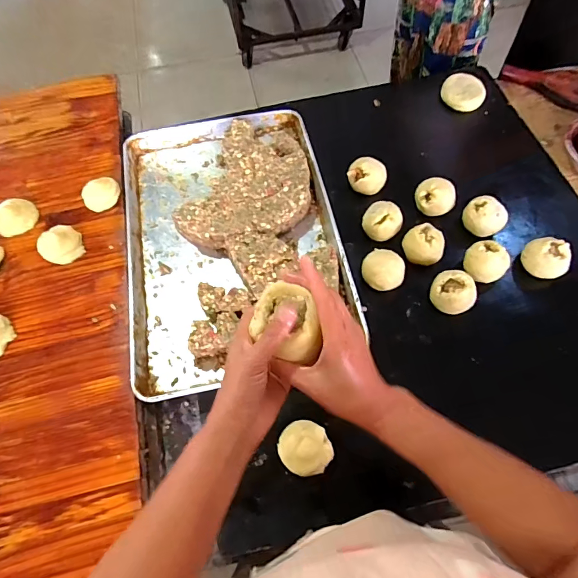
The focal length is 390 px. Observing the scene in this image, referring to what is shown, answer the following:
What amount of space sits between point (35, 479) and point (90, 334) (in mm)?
237

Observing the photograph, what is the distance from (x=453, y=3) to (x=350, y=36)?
1.286 m

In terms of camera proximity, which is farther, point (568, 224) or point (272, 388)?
point (568, 224)

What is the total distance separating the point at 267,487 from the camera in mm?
621

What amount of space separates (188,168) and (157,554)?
78.0 centimetres

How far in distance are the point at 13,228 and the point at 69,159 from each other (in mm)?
200

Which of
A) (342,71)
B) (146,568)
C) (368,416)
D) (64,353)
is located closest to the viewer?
(146,568)

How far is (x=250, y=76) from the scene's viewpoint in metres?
2.144

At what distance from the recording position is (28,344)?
0.700 meters

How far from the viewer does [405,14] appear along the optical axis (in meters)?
1.179

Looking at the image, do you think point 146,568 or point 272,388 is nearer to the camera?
point 146,568

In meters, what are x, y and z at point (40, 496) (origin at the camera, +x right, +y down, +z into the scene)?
(-0.373, 0.312, 0.587)

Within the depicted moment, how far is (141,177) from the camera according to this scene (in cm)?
89.1

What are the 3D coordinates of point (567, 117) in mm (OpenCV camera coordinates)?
(658, -404, 923)

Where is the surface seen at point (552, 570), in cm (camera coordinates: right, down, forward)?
(20.7, 22.1, 30.7)

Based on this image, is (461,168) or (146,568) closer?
(146,568)

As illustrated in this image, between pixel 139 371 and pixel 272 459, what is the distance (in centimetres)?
26.7

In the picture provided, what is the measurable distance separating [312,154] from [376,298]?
345 millimetres

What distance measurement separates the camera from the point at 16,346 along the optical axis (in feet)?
2.291

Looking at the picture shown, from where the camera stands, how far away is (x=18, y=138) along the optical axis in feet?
3.020

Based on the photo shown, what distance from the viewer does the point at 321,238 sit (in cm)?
80.5

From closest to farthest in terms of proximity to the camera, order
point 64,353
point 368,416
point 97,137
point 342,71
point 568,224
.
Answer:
point 368,416
point 64,353
point 568,224
point 97,137
point 342,71

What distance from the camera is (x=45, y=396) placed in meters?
0.663
